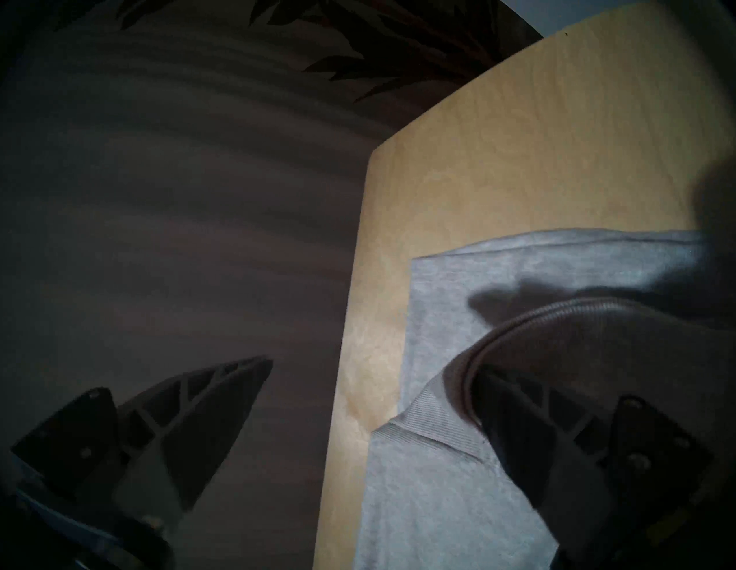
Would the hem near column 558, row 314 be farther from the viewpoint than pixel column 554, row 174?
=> No.
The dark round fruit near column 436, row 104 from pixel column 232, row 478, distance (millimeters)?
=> Not in the image.
